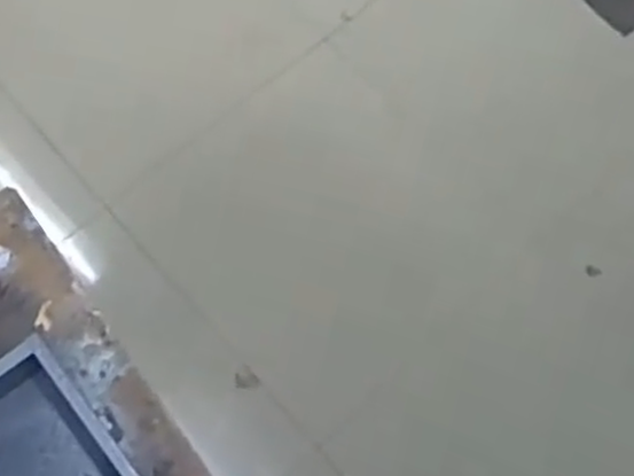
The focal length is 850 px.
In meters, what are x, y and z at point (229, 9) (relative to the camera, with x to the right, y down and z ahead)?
(-0.212, -0.551, 2.032)

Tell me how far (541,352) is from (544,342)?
36mm

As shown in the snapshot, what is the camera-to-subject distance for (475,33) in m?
2.060

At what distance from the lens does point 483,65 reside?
2083 millimetres

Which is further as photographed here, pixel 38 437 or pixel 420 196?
pixel 420 196

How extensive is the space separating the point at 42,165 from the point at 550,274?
125.5 centimetres

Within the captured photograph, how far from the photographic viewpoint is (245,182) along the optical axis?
2168 mm

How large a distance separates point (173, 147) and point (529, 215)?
87.3 cm

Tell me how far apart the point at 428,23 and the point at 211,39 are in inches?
20.15

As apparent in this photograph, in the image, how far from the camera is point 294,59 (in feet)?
6.856

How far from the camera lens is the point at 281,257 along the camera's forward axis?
2243 mm

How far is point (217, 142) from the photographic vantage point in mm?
2120

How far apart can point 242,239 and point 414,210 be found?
0.440 meters

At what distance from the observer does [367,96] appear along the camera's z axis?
2.129 m

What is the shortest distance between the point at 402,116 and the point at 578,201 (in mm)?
443

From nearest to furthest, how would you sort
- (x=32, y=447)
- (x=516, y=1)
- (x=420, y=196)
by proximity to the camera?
(x=32, y=447)
(x=516, y=1)
(x=420, y=196)

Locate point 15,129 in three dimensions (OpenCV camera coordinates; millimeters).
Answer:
(-693, -252, 1870)

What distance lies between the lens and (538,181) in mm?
2142

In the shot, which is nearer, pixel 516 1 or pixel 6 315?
pixel 6 315

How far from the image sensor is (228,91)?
2087 mm

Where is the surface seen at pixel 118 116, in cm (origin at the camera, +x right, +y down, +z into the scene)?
(-47.8, -29.4, 199.5)

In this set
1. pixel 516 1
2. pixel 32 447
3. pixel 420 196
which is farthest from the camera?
pixel 420 196

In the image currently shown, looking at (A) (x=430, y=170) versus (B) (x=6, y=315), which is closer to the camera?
(B) (x=6, y=315)
